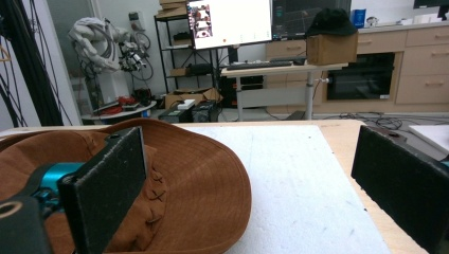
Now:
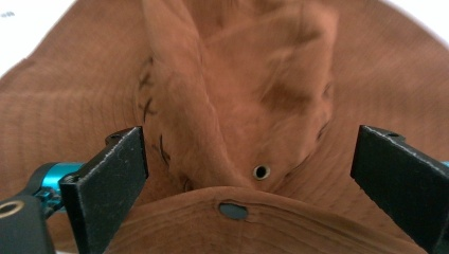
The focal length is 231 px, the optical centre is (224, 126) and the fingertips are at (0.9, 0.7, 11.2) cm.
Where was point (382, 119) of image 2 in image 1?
[198, 199]
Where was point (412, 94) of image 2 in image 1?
[214, 177]
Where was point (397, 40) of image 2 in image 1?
[205, 155]
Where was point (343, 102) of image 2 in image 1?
[173, 200]
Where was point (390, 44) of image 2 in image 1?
[201, 158]
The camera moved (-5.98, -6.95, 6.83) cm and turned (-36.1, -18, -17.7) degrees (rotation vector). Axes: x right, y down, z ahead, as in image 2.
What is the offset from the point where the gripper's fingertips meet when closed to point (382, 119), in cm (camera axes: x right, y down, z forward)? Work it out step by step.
In image 1: (198, 199)
Lens distortion: small
Corrected for the turn = (198, 199) rotated by (36.1, 18, 17.7) degrees = (275, 50)
Disparity in x = 275 - 382 = -107 px
Pixels from centre = 275 - 224 = 51 px
Depth = (focal length · move right - pixels from centre · move ahead) / disparity = (231 · (-5.98) - 51 · 6.83) / (-107) = (-1381.38 - 348.33) / (-107) = -1729.71 / (-107) = 16.2 cm
Right of the camera = (x - centre x) · depth / focal length = (382 - 224) · 16.2 / 231 = 11.1 cm
Down from the camera = (y - centre y) · depth / focal length = (119 - 126) · 16.2 / 231 = -0.5 cm
Offset = (right, down, depth) - fingertips = (11.1, -0.5, 16.2) - (0.9, 0.7, 11.2) = (10.2, -1.2, 5.0) cm
Is that point where the fingertips would close? no
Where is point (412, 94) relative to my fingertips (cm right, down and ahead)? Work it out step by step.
In image 1: (214, 177)
Lens distortion: small
Corrected for the turn = (214, 177) rotated by (36.1, 18, 17.7) degrees = (299, 32)
Disparity in x = 299 - 412 = -113 px
Pixels from centre = 299 - 224 = 75 px
Depth = (focal length · move right - pixels from centre · move ahead) / disparity = (231 · (-5.98) - 75 · 6.83) / (-113) = (-1381.38 - 512.25) / (-113) = -1893.63 / (-113) = 16.8 cm
Right of the camera ≈ 13.9 cm
Down from the camera ≈ -2.3 cm
Offset = (right, down, depth) - fingertips = (13.9, -2.3, 16.8) - (0.9, 0.7, 11.2) = (13.0, -3.0, 5.6) cm
Is that point where the fingertips would close? no
